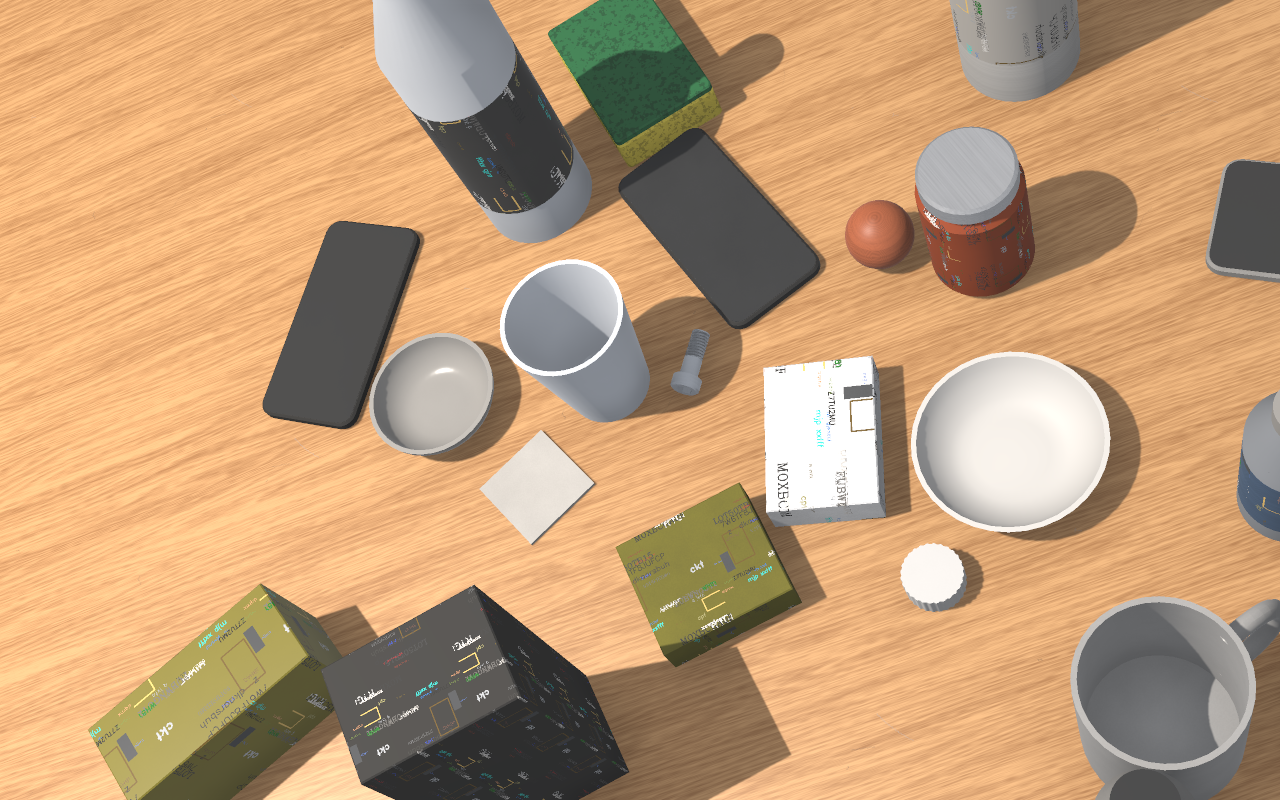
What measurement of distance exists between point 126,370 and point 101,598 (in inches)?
6.73

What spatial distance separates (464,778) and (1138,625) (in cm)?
35.2

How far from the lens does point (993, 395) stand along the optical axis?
0.950m

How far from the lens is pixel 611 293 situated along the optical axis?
0.970m

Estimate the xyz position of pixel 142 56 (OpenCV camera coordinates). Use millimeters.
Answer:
(-395, -273, 1279)

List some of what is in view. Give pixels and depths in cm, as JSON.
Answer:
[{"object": "jar", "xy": [975, 211], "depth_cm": 89.7}, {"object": "bolt", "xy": [691, 364], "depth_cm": 100.8}]

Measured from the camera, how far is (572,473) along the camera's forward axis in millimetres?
1015

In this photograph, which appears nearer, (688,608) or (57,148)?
(688,608)

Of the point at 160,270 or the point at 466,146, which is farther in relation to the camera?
the point at 160,270

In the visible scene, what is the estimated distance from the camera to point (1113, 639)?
2.698ft

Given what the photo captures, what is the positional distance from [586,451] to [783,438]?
13.6cm

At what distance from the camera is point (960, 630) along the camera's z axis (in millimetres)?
907

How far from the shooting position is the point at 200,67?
1.256 metres

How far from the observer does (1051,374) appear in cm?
93.3

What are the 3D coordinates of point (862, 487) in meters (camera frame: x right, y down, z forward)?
(0.128, 0.050, 0.930)

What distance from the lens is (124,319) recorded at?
117.4 cm

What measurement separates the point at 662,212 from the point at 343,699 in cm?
41.8

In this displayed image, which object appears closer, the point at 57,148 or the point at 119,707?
the point at 119,707
